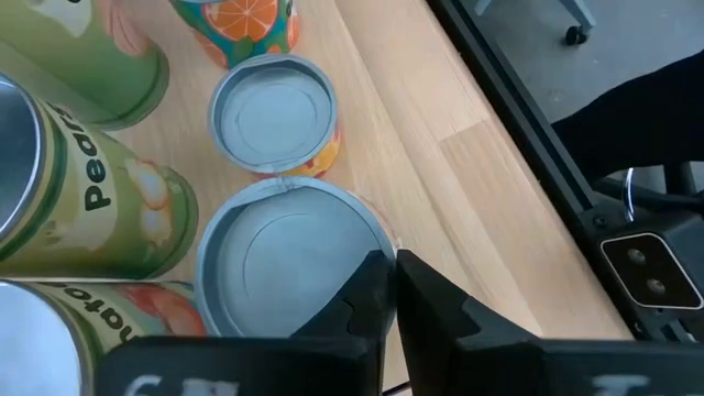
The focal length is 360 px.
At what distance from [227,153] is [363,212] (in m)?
0.093

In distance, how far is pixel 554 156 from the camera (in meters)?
0.246

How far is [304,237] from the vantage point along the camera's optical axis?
117 millimetres

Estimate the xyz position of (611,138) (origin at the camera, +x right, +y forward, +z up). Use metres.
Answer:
(0.470, 0.648, 0.117)

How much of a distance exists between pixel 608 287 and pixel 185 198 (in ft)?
0.861

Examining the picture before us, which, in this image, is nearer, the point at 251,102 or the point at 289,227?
the point at 289,227

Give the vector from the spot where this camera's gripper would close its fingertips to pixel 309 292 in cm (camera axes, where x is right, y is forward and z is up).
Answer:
(-2.5, 0.7, -1.1)

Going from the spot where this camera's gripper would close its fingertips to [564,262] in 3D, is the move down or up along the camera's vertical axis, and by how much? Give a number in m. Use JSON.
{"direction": "down", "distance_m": 0.021}

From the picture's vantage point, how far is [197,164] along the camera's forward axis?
20.7 centimetres

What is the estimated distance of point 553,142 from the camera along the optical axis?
246mm

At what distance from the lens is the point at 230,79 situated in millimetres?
180

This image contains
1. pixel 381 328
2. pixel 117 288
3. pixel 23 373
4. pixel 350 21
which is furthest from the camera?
pixel 350 21

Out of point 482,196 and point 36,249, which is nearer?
point 36,249

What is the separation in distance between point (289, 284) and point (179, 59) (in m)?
0.181

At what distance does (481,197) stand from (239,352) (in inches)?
9.07

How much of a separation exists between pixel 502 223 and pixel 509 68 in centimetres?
11.5

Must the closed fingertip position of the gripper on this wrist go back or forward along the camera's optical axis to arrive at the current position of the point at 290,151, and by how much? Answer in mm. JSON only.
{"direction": "forward", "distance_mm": 64}

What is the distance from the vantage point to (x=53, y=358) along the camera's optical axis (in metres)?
0.092

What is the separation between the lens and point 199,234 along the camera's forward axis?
0.198 m

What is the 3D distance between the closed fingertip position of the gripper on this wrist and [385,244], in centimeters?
0.8

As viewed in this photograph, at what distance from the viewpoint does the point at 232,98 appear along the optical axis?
18.2cm

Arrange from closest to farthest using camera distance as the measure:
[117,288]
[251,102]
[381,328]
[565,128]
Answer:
1. [381,328]
2. [117,288]
3. [251,102]
4. [565,128]

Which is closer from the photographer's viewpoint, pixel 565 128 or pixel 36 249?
pixel 36 249

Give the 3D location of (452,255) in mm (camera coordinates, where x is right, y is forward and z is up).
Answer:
(52, 189, -29)

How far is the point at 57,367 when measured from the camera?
9.2 centimetres

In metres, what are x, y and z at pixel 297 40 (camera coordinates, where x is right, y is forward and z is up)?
(-0.036, 0.222, 0.101)

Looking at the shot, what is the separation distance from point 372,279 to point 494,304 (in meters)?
0.174
